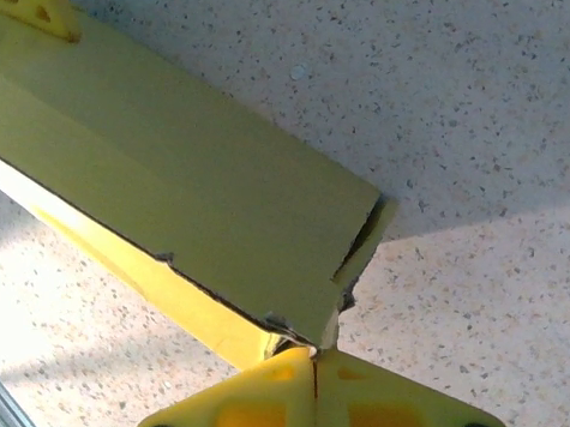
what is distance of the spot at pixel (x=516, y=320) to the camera Roughly 215 mm.
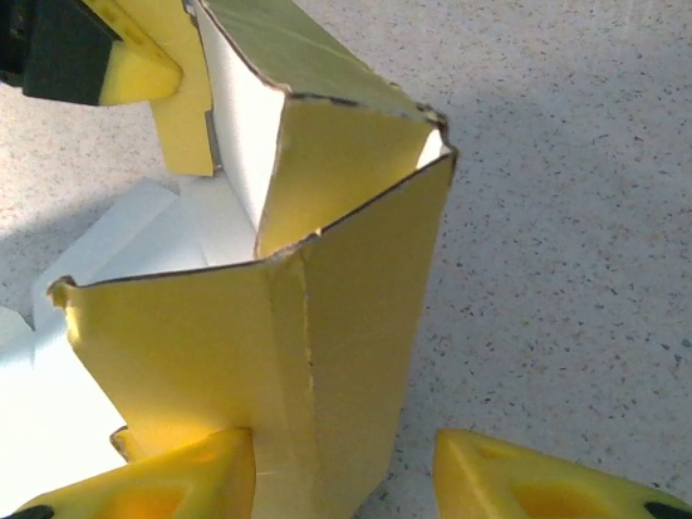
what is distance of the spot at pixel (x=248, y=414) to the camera Roughly 89 mm.
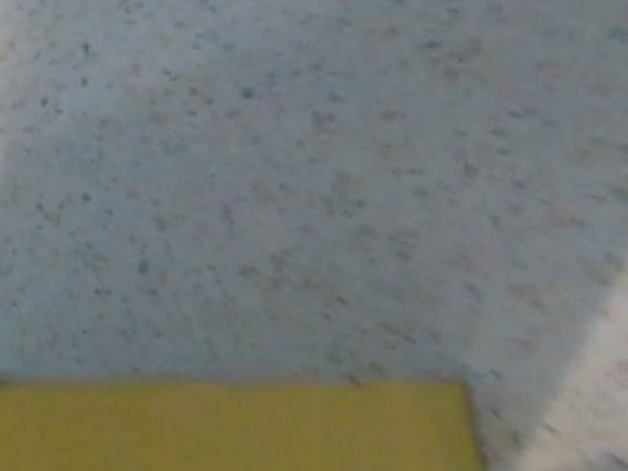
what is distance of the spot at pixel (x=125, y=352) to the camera Roughly 292 mm.
